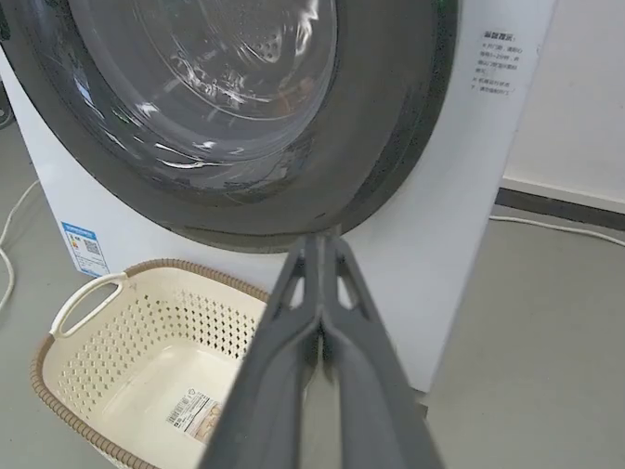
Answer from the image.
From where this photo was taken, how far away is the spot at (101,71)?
19.9 in
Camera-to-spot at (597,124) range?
32.9 in
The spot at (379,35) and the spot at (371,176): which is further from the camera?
the spot at (371,176)
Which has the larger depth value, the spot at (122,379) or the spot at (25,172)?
the spot at (25,172)
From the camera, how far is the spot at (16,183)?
41.5 in
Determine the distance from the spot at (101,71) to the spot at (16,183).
28.4 in
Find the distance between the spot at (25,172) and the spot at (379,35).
42.1 in
